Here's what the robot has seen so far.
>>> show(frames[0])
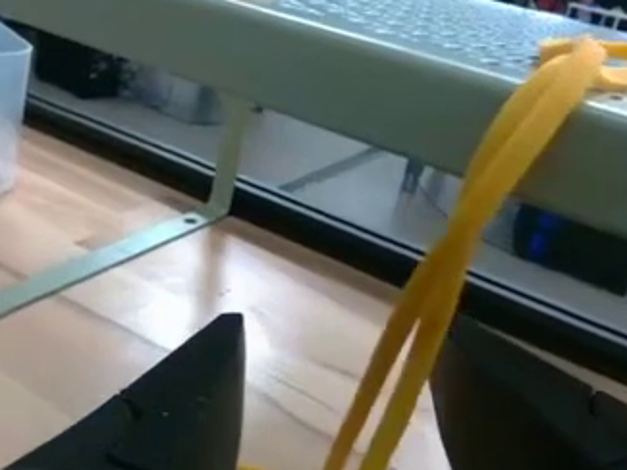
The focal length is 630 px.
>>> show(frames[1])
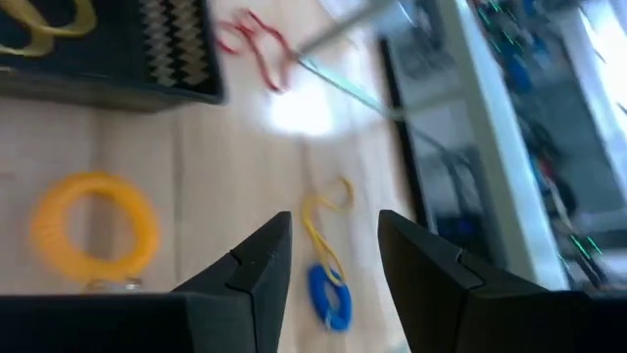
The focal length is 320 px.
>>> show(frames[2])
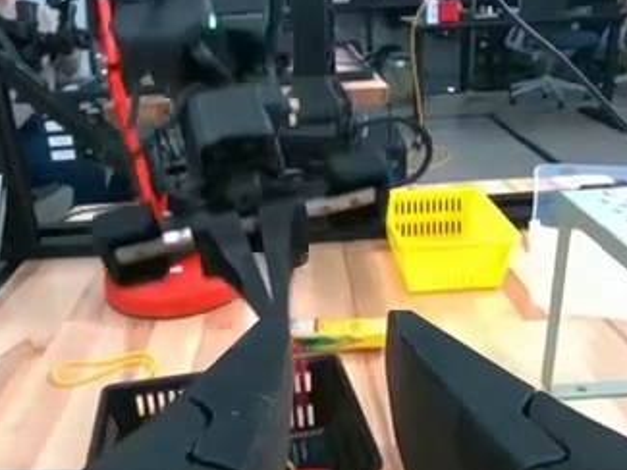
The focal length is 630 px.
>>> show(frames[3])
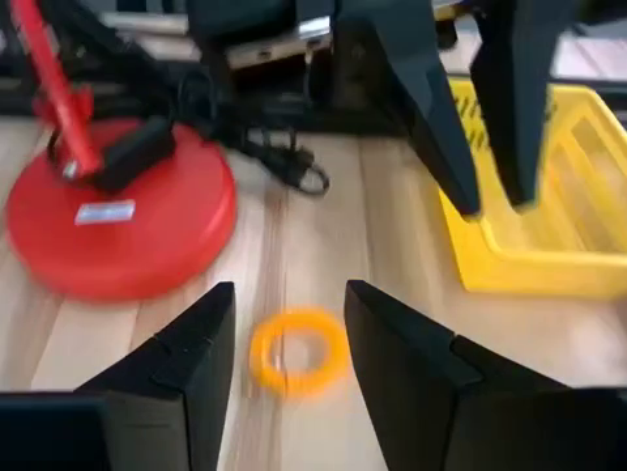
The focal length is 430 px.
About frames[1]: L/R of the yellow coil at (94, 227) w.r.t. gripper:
Left
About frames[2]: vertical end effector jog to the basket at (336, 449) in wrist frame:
Down: 208 mm
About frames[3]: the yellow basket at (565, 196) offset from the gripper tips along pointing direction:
190 mm
